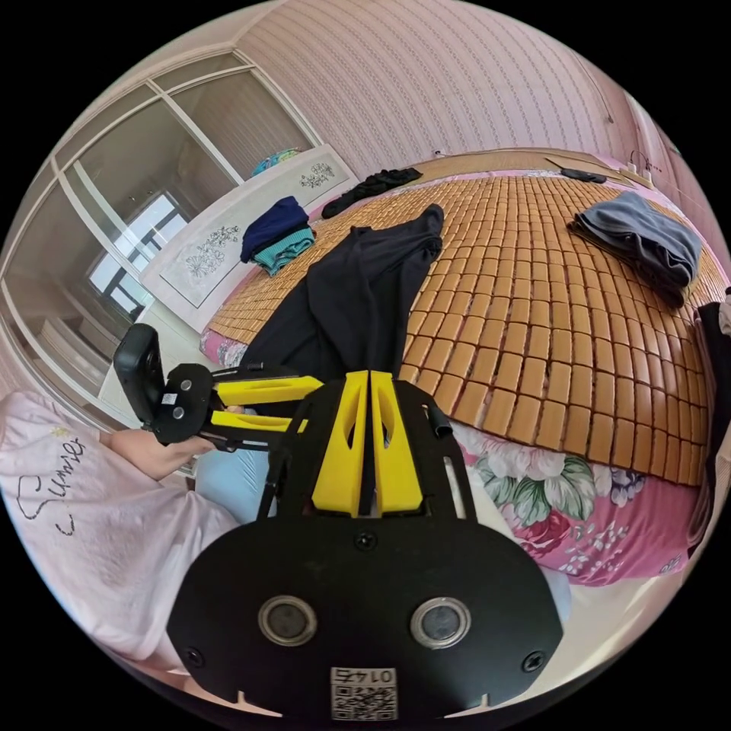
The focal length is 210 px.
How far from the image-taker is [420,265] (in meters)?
0.326

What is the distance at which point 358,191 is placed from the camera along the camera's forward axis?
1.009m

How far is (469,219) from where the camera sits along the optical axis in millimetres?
386

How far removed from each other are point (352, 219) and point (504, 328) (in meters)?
0.849

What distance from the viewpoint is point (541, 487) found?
126 mm

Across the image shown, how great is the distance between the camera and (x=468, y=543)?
0.041 m

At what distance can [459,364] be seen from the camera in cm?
21.9

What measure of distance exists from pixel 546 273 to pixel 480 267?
10.3 centimetres

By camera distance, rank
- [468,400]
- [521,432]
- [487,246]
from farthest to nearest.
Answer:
[487,246]
[468,400]
[521,432]

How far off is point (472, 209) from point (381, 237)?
0.840 feet

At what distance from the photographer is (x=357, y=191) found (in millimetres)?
1014

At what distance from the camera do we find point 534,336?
0.190 metres

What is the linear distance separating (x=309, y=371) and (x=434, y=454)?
288mm

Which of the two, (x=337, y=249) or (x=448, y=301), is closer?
(x=448, y=301)

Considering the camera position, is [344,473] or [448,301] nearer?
[344,473]

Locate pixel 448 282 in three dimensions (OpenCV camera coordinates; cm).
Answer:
(12.3, -13.7, 29.5)

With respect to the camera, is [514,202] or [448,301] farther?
[514,202]

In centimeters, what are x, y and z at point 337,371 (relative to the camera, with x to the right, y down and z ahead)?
(-4.3, -0.1, 30.2)

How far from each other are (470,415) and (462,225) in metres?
0.437

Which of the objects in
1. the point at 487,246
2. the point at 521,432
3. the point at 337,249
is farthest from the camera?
the point at 337,249

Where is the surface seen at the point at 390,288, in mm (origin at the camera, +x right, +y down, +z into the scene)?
(35, -132, 324)

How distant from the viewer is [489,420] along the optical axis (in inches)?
6.89

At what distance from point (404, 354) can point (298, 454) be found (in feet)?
0.685
